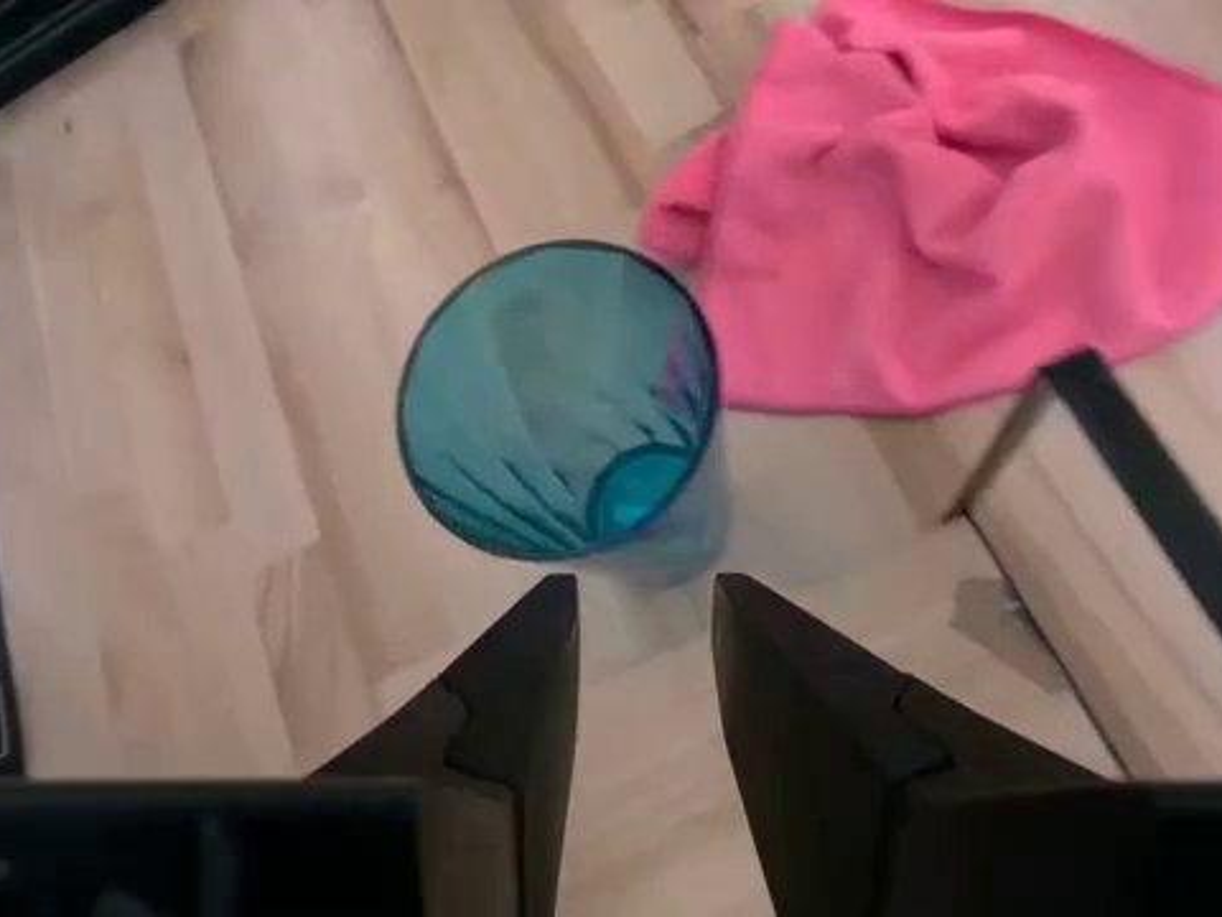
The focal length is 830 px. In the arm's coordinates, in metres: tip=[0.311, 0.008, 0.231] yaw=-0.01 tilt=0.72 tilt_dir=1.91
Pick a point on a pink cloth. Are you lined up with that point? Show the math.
Pink cloth: at (983, 199)
Going straight down, the gripper lands at: (780, 687)
Gap right in the image ≈ 0.097 m
Gap up in the image ≈ 0.191 m
Image right, in the arm's axes = (cos(yaw), sin(yaw)) = (cos(-0.01), sin(-0.01)) = (1.000, -0.010)
Image up, in the arm's axes = (-sin(yaw), cos(yaw)) = (0.010, 1.000)
Move = gap right * image right + gap up * image up = 0.097 * (1.000, -0.010) + 0.191 * (0.010, 1.000) = (0.099, 0.190) m
Goal = tip + move = (0.311, 0.008) + (0.099, 0.190) = (0.410, 0.198) m
Length of the move = sqrt(0.099^2 + 0.190^2) = 0.214 m
Lined up (within 0.02 m)? 0.214 >= 0.02, so no
